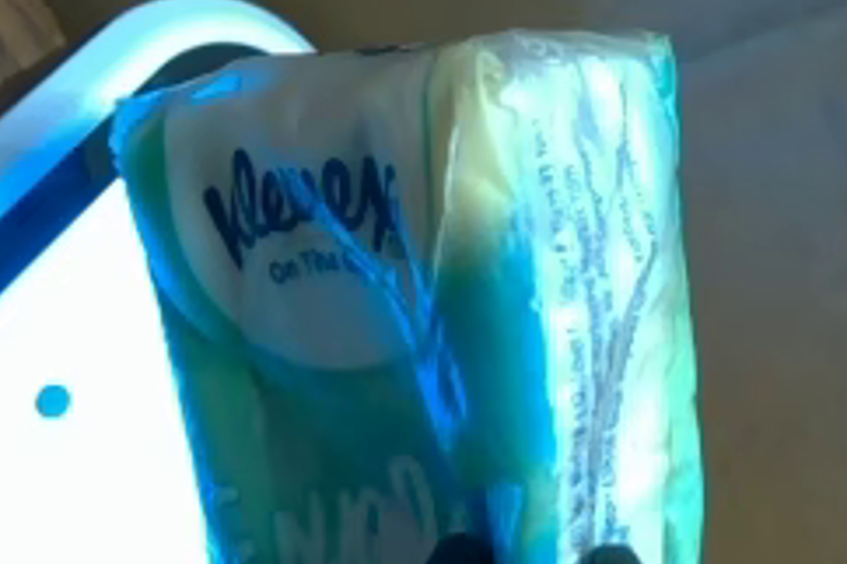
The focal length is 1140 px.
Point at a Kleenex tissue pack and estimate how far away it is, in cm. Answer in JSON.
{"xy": [411, 201], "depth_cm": 8.5}
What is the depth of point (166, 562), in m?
0.140
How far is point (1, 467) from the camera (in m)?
0.127
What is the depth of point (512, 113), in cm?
8.5
